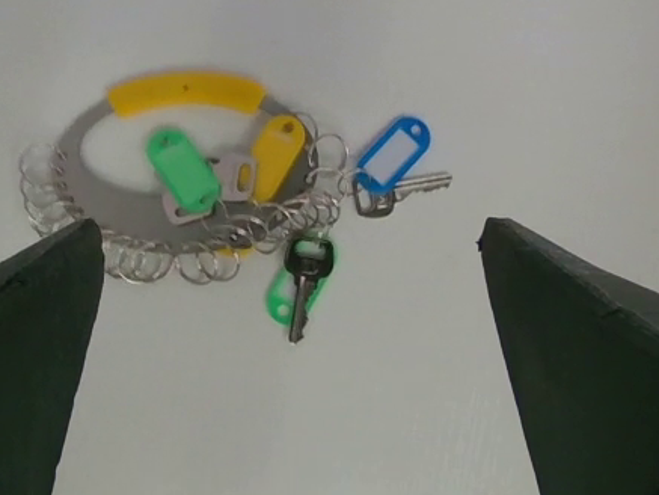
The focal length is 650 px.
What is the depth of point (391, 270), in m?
0.330
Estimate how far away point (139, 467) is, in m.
0.304
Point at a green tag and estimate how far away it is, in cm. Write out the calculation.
Pixel: (181, 168)
Edges: (158, 132), (209, 209)
Apparent size = sqrt((209 - 158)^2 + (209 - 132)^2) = 92 px
True size: about 4.9 cm
Distance = focal length * true size / apparent size = 650 * 4.9 / 92 = 34.6 cm
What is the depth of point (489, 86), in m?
0.353
